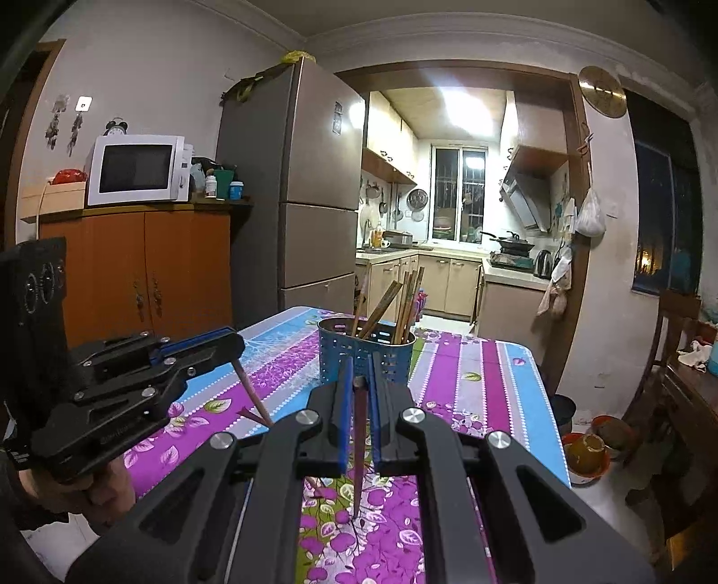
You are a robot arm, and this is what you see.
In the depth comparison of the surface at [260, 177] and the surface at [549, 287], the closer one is the surface at [260, 177].
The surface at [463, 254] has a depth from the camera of three hundred seven centimetres.
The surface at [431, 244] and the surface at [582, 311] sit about two hundred fifty centimetres from each other.
